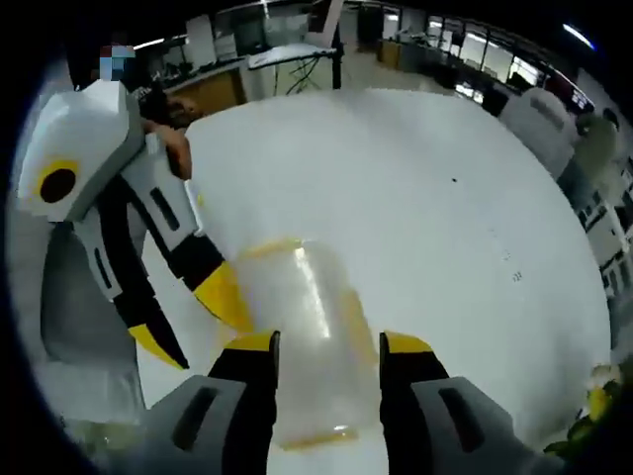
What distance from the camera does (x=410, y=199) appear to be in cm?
30.5

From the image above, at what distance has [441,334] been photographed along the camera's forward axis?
0.202 meters

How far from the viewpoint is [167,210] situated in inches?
3.26

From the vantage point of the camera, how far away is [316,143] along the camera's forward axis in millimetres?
382

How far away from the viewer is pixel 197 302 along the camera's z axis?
0.743 ft

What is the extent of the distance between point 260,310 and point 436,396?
0.213 metres

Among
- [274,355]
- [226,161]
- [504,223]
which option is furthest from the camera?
[226,161]

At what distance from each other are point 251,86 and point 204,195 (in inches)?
76.93

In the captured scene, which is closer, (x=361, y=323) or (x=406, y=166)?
(x=361, y=323)

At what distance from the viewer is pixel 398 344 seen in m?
0.087

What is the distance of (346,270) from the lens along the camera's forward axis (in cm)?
24.8

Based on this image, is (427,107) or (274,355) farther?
(427,107)

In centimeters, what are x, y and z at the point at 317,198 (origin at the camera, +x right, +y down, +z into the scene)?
(-1.1, -6.3, 30.6)

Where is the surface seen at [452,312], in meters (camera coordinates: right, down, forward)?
(0.158, 0.089, 0.215)

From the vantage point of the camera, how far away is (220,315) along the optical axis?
0.319 feet

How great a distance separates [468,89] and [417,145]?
4.388m

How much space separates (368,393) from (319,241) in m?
0.192

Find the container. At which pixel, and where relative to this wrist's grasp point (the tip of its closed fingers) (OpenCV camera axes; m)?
(307, 336), offset (-0.031, 0.049, 0.082)
